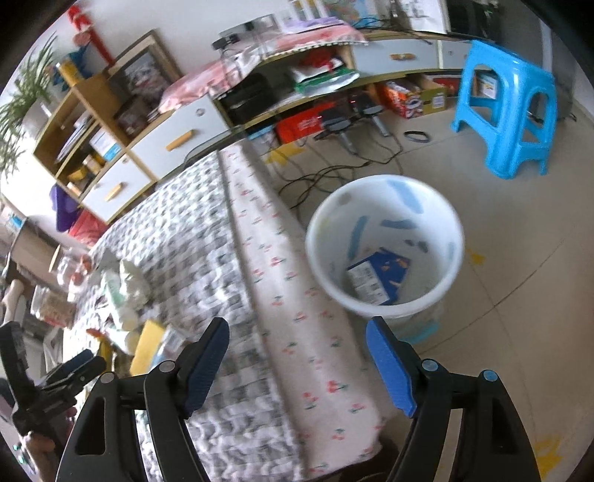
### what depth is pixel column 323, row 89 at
68.0 cm.

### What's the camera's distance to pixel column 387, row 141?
75.8 cm.

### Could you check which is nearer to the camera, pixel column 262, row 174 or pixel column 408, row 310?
Pixel column 408, row 310.

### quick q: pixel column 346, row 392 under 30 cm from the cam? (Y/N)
Y.

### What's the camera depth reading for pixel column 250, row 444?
16.7 cm.

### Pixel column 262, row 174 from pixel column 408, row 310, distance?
32.5 cm.

